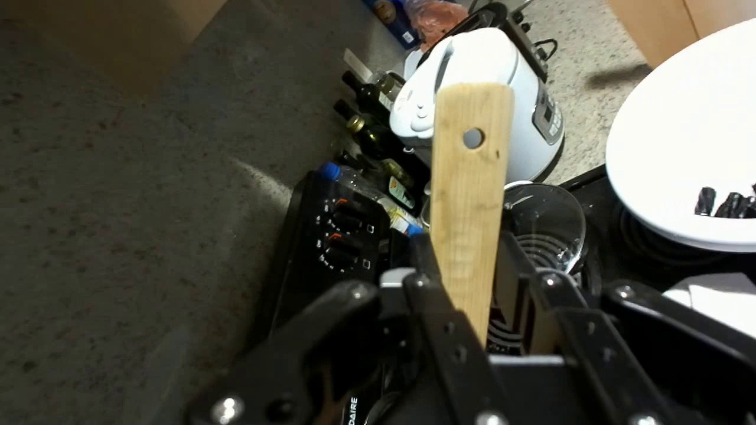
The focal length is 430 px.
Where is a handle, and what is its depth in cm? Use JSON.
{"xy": [473, 105], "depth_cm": 14.1}
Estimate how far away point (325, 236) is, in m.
0.637
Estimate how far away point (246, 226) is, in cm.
69.1
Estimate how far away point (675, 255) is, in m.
0.527
